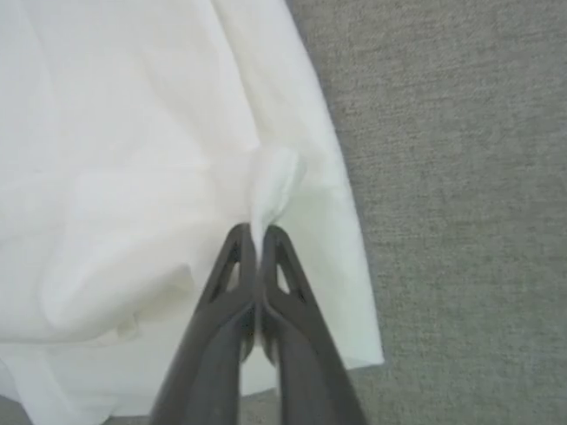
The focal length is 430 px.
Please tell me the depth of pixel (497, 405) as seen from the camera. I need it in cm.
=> It's roughly 10.8 cm from the lens.
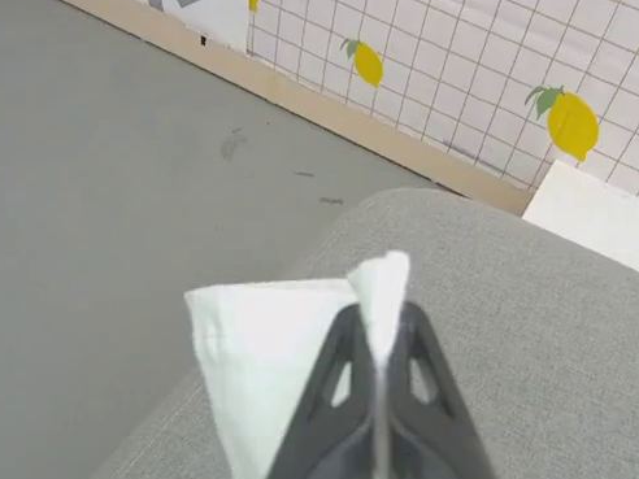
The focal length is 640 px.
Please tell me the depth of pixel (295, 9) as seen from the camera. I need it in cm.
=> It's roughly 108.7 cm from the lens.
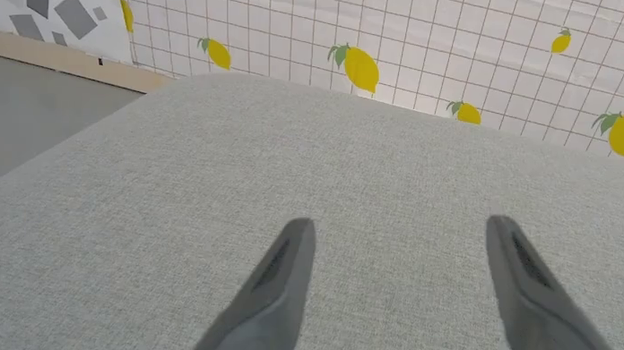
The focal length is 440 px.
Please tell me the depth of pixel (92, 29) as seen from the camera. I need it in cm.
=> It's roughly 118.7 cm from the lens.
